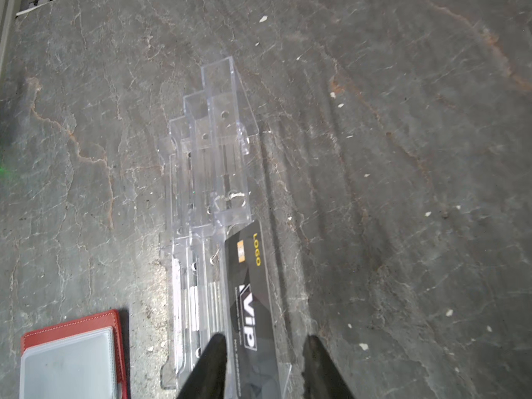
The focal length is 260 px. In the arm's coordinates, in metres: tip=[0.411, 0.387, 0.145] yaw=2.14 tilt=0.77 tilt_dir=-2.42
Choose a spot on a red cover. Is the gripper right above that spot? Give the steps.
Red cover: pixel (105, 319)
Going straight down, the gripper lands at: (273, 329)
Error right in the picture: about -0.166 m
Error up in the picture: about -0.009 m (measured parallel to the ground, though from here the point appears above the landing spot)
Picture right, in the arm's axes = (cos(yaw), sin(yaw)) = (cos(2.14), sin(2.14)) = (-0.539, 0.842)
Picture up, in the arm's axes = (-sin(yaw), cos(yaw)) = (-0.842, -0.539)
Move = error right * picture right + error up * picture up = -0.166 * (-0.539, 0.842) + (-0.009) * (-0.842, -0.539) = (0.097, -0.135) m
Goal = tip + move = (0.411, 0.387) + (0.097, -0.135) = (0.508, 0.252) m
Distance to move = sqrt(0.097^2 + (-0.135)^2) = 0.166 m
Lined up (within 0.02 m)? 0.166 >= 0.02, so no
